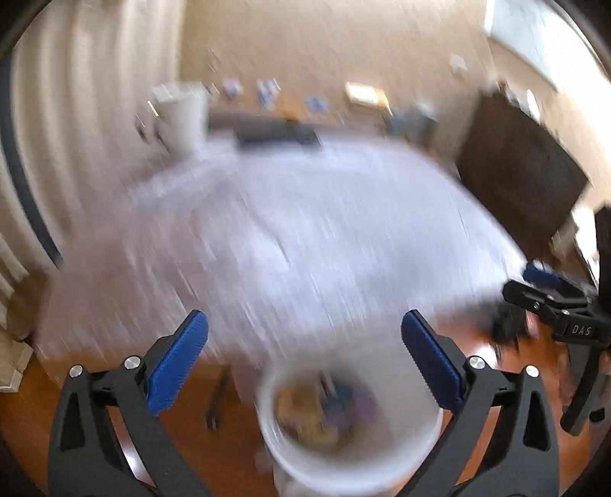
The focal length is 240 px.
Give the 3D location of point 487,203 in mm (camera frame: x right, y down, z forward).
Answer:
(931, -226, 905)

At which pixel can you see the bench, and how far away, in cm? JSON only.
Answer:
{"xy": [306, 229], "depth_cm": 25.7}

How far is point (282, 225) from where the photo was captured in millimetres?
255

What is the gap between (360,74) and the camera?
1.067 m

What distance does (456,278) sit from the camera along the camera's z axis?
0.237 m

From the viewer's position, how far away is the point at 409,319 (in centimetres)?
10.0

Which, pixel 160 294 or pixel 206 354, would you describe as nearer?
pixel 206 354

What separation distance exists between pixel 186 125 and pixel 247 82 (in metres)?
1.293

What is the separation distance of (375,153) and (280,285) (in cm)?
40.0

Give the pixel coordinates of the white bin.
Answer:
(351, 432)

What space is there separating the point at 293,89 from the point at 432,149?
3.115 feet

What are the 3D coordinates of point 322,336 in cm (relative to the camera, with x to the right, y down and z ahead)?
(1.5, 6.8, 17.3)

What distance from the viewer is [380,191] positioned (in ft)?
1.140

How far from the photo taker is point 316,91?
1200 mm

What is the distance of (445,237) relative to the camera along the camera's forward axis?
292 mm

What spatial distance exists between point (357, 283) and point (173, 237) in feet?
0.627

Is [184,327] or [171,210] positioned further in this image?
[171,210]

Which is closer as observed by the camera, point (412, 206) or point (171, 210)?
point (171, 210)

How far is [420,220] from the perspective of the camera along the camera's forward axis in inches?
12.15
